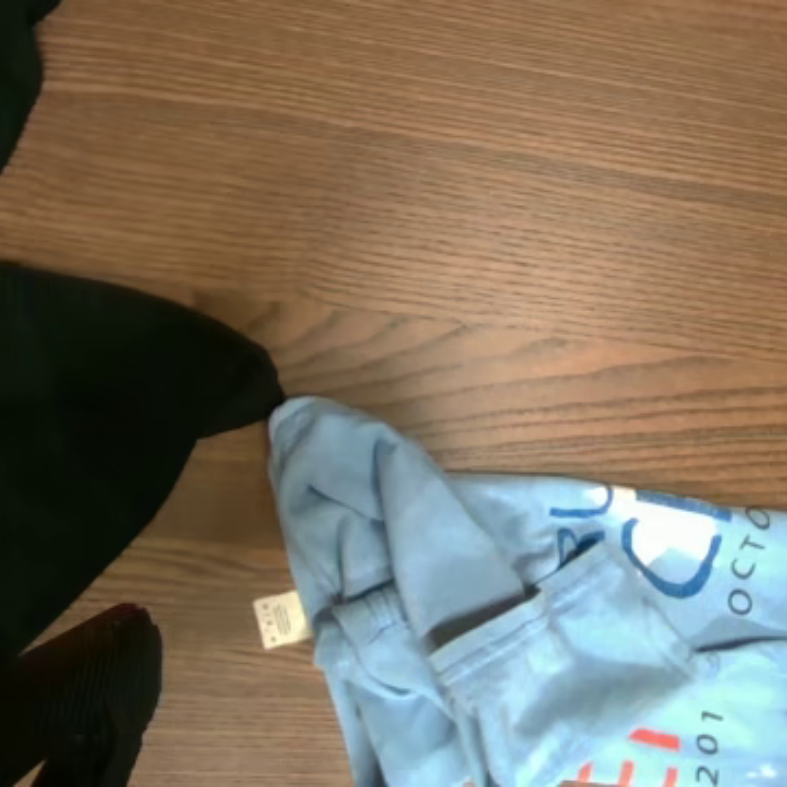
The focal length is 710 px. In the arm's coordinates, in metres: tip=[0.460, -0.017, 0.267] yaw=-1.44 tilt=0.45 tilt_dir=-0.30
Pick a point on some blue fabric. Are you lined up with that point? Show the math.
Blue fabric: pixel (569, 624)
Going straight down, the gripper lands at: (389, 441)
Error right in the image ~ 0.090 m
Error up in the image ~ -0.093 m
Image right, in the arm's axes = (cos(yaw), sin(yaw)) = (cos(-1.44), sin(-1.44)) = (0.130, -0.991)
Image up, in the arm's axes = (-sin(yaw), cos(yaw)) = (0.991, 0.130)
Move = error right * image right + error up * image up = 0.090 * (0.130, -0.991) + (-0.093) * (0.991, 0.130) = (-0.080, -0.101) m
Goal = tip + move = (0.460, -0.017) + (-0.080, -0.101) = (0.380, -0.118) m
Distance to move = sqrt((-0.080)**2 + (-0.101)**2) = 0.129 m
Lined up (within 0.02 m)? 0.129 >= 0.02, so no
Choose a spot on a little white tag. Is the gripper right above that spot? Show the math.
Little white tag: pixel (283, 624)
Going straight down, the gripper lands at: (389, 441)
Error right in the image ~ -0.051 m
Error up in the image ~ -0.098 m
Image right, in the arm's axes = (cos(yaw), sin(yaw)) = (cos(-1.44), sin(-1.44)) = (0.130, -0.991)
Image up, in the arm's axes = (-sin(yaw), cos(yaw)) = (0.991, 0.130)
Move = error right * image right + error up * image up = -0.051 * (0.130, -0.991) + (-0.098) * (0.991, 0.130) = (-0.104, 0.038) m
Goal = tip + move = (0.460, -0.017) + (-0.104, 0.038) = (0.356, 0.021) m
Distance to move = sqrt((-0.104)**2 + 0.038**2) = 0.111 m
Lined up (within 0.02 m)? 0.111 >= 0.02, so no
